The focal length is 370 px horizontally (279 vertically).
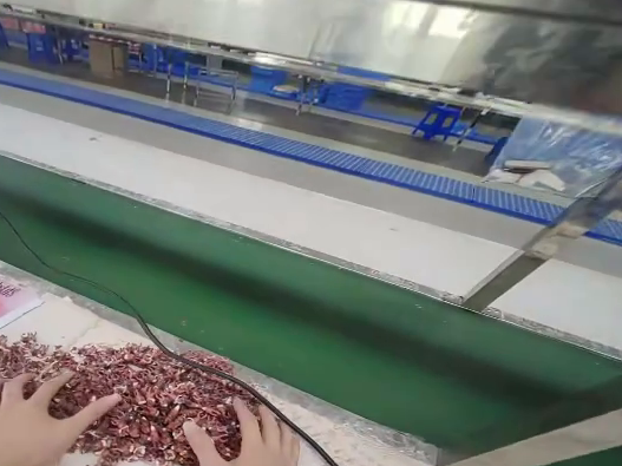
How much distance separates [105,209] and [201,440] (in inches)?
27.87

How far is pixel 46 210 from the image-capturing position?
2.425 feet

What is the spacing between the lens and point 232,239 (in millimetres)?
841

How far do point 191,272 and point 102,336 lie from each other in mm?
250

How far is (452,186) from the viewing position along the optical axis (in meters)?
4.513

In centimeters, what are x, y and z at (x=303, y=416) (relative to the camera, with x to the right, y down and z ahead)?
(-0.2, 31.1, 43.7)

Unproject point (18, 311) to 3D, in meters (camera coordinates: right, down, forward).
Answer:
(-0.435, 0.145, 0.460)

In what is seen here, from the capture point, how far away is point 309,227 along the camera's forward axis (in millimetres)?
1008

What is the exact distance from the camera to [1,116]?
1279 mm

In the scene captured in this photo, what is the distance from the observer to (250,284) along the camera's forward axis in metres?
0.694

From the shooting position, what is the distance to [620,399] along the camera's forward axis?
13.15 inches

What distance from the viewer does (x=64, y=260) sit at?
23.70 inches

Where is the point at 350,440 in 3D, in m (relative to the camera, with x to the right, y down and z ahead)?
(0.055, 0.338, 0.424)

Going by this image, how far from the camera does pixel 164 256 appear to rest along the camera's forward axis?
70.0 cm

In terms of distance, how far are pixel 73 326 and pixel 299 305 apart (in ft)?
1.282
